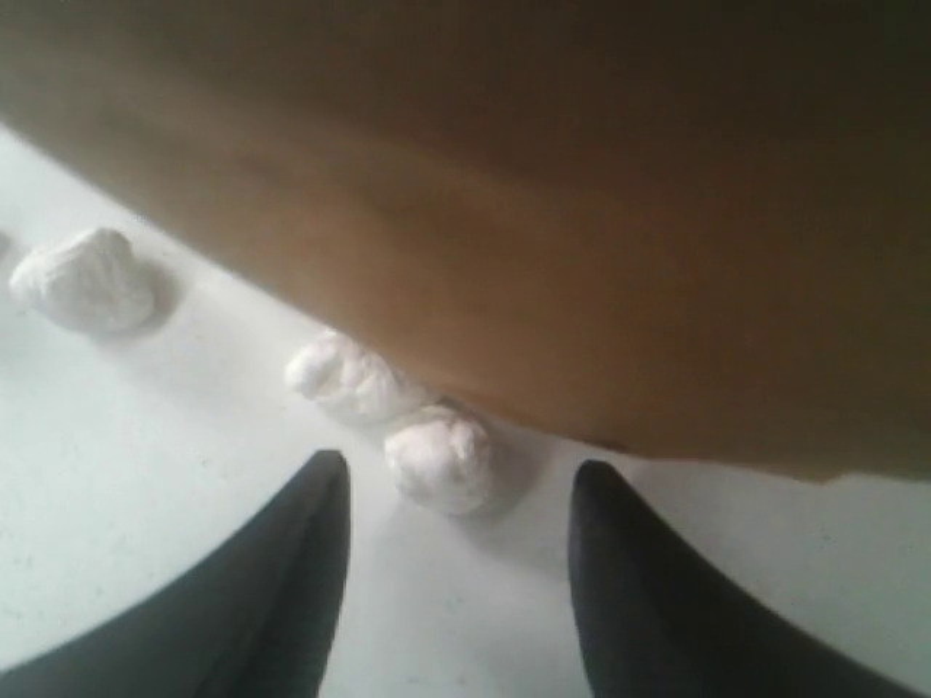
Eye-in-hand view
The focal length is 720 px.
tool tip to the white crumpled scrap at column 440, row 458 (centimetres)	1.3
